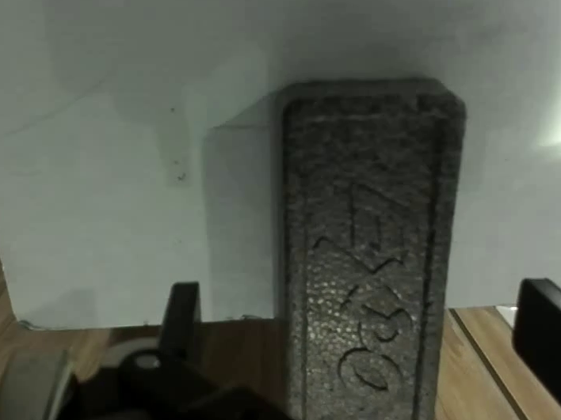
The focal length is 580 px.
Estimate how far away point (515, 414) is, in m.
0.573
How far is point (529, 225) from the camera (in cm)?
19.2
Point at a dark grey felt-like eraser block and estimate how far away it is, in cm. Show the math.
Pixel: (368, 131)
Opposite edges: (283, 258), (447, 254)
Span in pixels = √((447 − 283)² + (258 − 254)²) = 164 px
True span ≈ 4.6 cm
Distance from the camera = focal length × true span ÷ span in pixels = 580 × 4.6 ÷ 164 = 16.3 cm
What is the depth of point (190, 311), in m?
0.134
